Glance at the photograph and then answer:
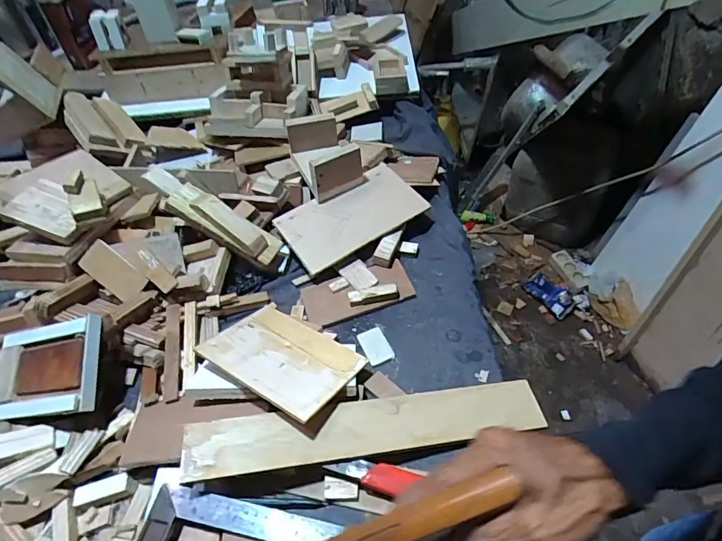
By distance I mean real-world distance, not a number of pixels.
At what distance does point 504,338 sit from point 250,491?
1.127 meters

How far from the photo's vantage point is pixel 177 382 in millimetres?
538

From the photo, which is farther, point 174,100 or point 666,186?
point 666,186

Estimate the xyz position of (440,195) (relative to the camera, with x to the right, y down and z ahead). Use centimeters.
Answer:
(13.4, -12.6, 75.0)

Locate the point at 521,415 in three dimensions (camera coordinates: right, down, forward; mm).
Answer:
(181, 163, 503)

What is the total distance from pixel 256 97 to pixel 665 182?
1.081 m

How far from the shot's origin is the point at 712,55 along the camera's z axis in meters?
1.321

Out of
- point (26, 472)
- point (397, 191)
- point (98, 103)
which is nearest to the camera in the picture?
point (26, 472)

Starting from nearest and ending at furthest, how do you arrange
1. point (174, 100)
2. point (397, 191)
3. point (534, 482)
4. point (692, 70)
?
point (534, 482)
point (397, 191)
point (174, 100)
point (692, 70)

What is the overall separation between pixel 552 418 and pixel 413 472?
0.961 m

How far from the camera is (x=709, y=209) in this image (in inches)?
46.36

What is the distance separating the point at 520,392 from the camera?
0.516 m

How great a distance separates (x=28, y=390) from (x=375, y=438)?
41.0 cm

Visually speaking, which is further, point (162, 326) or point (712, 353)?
point (712, 353)

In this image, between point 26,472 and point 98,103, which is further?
point 98,103

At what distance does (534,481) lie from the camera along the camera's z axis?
26.3 centimetres

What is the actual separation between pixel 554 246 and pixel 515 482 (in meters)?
1.521

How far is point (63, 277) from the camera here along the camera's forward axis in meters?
0.602

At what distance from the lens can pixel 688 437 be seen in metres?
0.283

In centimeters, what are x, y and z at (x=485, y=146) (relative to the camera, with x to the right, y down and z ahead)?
(50.9, -50.8, 183.4)

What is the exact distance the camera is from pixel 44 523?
469 millimetres

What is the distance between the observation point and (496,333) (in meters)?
1.446

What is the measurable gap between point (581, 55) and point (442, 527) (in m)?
1.498
